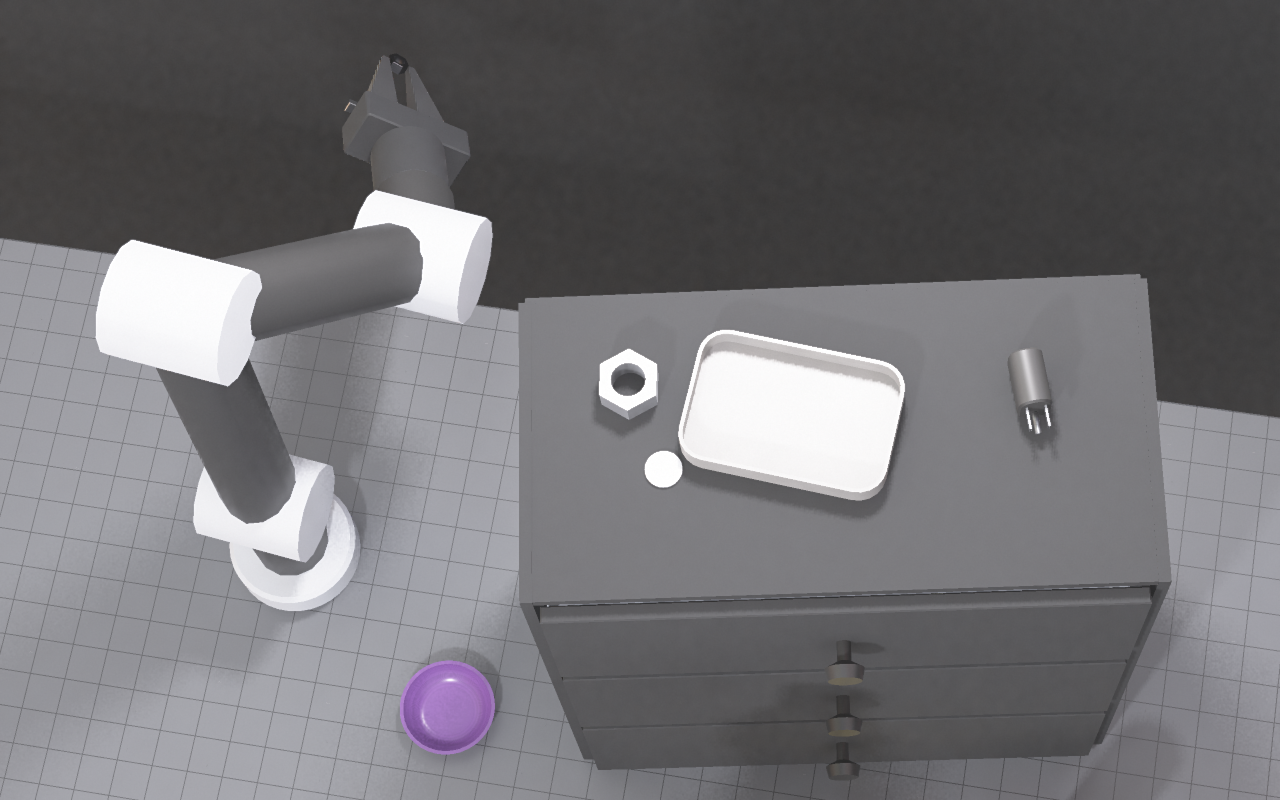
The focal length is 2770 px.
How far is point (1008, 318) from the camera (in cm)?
189.6
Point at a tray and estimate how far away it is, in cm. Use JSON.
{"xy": [792, 414], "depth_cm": 188.1}
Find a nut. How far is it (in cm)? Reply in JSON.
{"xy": [620, 368], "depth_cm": 188.9}
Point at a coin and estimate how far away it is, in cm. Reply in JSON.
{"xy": [663, 469], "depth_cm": 187.5}
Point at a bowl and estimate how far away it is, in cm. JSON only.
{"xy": [447, 707], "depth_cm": 235.1}
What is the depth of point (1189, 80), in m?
2.347
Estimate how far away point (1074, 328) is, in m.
1.891
